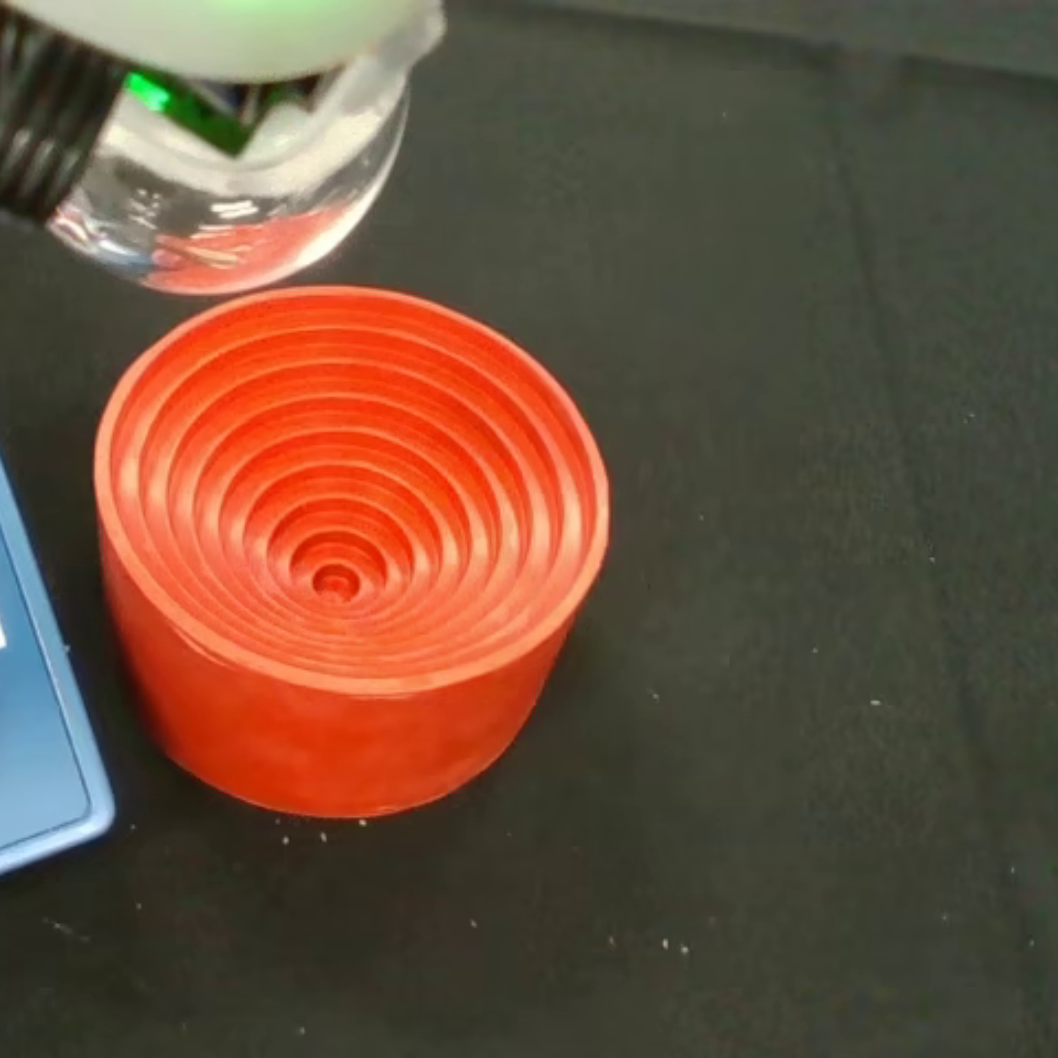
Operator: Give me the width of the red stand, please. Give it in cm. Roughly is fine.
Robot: 9
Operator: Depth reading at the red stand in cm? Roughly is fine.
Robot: 28
